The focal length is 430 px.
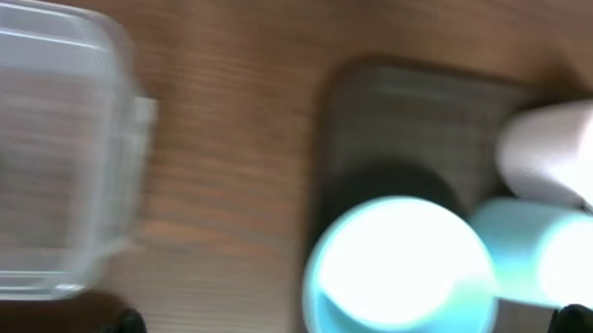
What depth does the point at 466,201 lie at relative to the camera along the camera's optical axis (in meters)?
0.32

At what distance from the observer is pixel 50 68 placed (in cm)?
30.2

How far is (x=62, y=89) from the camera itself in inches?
11.88

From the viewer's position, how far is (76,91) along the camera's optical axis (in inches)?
11.89

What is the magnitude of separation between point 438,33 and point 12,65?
0.30m

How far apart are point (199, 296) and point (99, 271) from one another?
0.213 ft

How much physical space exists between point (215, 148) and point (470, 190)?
19.1 cm

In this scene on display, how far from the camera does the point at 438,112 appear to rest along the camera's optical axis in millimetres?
319

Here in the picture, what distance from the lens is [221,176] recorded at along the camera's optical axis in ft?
1.00

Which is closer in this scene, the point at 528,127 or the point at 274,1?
the point at 528,127

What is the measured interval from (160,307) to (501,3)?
34.3 centimetres

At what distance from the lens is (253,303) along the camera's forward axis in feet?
0.98

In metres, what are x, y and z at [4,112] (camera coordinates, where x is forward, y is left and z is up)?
(0.298, 0.185, 0.034)

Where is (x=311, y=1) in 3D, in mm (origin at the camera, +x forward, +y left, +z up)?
(321, -12, 122)

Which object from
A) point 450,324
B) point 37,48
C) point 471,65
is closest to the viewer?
point 450,324

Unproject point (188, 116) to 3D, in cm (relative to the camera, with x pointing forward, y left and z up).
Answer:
(30.8, 7.3, 3.4)

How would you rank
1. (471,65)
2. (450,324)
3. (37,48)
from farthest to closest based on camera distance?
(471,65) → (37,48) → (450,324)

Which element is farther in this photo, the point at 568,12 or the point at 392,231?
the point at 568,12

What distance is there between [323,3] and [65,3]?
6.88 inches

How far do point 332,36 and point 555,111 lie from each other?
16.8 cm

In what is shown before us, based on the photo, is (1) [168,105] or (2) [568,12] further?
(2) [568,12]

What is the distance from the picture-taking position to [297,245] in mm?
305

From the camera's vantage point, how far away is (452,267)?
11.39 inches
